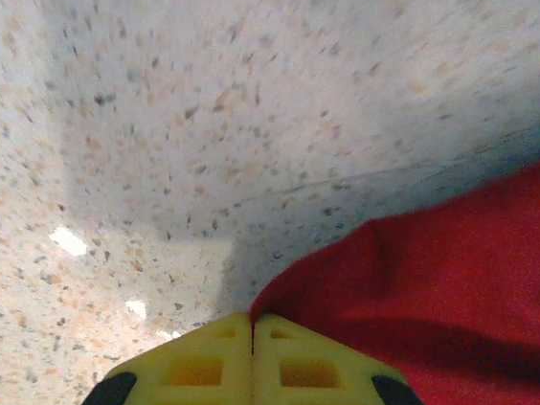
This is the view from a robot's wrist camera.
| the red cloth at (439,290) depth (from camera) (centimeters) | 12 |
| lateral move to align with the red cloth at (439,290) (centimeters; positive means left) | -6 |
